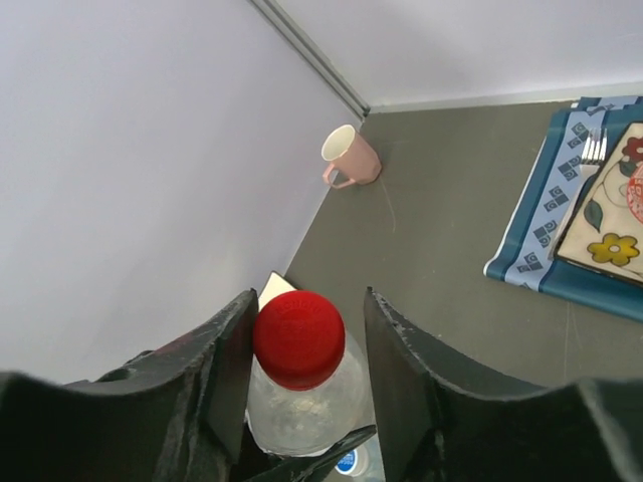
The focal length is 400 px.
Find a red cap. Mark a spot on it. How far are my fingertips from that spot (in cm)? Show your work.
Where the fingertips would meet: at (311, 297), depth ≈ 14.9 cm
Red cap: at (297, 336), depth ≈ 13.1 cm
Forward = object depth - fingertip depth = 13.1 - 14.9 = -1.8 cm
Right of the fingertips ≈ -0.4 cm
Down from the fingertips ≈ 1.0 cm
Straight-line distance = sqrt(forward^2 + right^2 + down^2) = sqrt((-1.8)^2 + (-0.4)^2 + 1.0^2) = 2.1 cm
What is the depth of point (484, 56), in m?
0.659
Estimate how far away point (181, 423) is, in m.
0.064
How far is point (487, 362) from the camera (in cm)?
51.8
